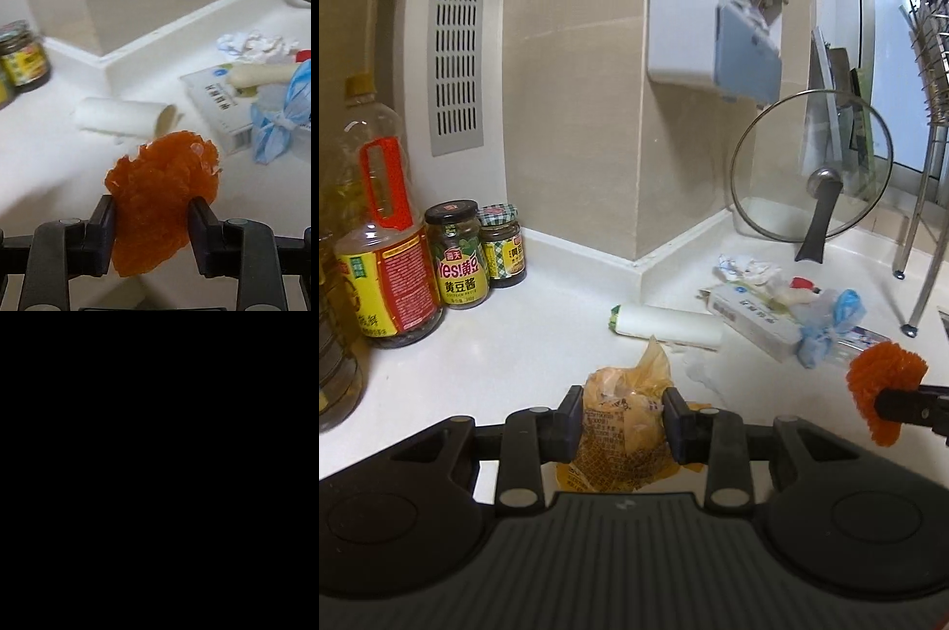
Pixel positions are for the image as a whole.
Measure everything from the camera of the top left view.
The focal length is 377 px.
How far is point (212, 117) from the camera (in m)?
0.345
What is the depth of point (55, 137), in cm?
43.2
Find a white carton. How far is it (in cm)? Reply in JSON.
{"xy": [215, 104], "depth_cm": 35.8}
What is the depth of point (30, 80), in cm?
55.3
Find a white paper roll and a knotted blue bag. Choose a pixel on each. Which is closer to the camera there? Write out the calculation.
White paper roll: at (123, 114), depth ≈ 38.2 cm
Knotted blue bag: at (296, 101), depth ≈ 27.5 cm
Compare the depths: 27.5 < 38.2
Answer: knotted blue bag
